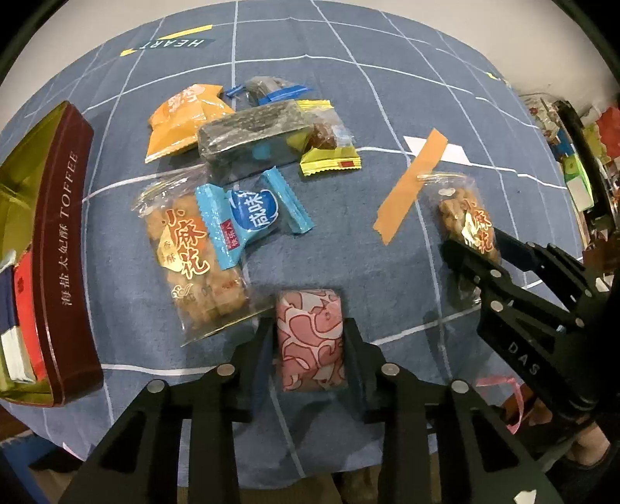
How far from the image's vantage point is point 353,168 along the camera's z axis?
0.151m

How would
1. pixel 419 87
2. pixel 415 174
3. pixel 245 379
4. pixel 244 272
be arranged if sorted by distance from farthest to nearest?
pixel 419 87, pixel 415 174, pixel 244 272, pixel 245 379

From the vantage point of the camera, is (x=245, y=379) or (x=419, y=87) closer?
(x=245, y=379)

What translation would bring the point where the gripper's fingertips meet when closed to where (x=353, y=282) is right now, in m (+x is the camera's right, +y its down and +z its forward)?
(0.026, -0.023, 0.008)

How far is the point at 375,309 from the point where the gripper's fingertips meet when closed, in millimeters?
41

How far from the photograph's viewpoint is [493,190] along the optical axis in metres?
0.175

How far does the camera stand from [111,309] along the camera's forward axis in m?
0.113

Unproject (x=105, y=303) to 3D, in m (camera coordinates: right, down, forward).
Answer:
(-0.133, 0.026, 0.112)

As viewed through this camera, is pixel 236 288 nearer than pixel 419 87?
Yes

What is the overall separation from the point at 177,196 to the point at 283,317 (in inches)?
3.62

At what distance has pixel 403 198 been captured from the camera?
0.506ft

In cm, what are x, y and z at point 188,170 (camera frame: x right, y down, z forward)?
(-7.9, -6.1, 13.4)

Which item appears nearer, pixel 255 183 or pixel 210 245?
pixel 210 245

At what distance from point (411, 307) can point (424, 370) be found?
4.5 cm

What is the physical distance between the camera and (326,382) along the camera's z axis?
106 millimetres

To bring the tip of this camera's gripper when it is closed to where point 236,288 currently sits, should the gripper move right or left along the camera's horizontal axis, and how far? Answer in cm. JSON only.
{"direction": "left", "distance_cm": 3.5}

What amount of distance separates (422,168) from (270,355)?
169 mm

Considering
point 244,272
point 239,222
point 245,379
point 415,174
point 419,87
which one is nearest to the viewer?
point 245,379

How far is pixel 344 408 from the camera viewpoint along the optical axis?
123 mm

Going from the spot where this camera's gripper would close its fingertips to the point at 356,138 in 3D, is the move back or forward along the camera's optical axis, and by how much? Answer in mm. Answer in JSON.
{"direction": "forward", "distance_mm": 27}

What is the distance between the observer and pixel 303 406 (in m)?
0.120

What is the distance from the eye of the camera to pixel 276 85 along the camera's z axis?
0.133 m

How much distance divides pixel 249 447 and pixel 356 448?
0.222ft

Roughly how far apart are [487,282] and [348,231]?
89 mm

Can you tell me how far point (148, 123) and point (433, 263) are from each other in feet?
0.805

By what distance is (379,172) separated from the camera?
155 millimetres

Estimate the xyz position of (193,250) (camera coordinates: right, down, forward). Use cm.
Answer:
(-5.9, -0.7, 11.1)
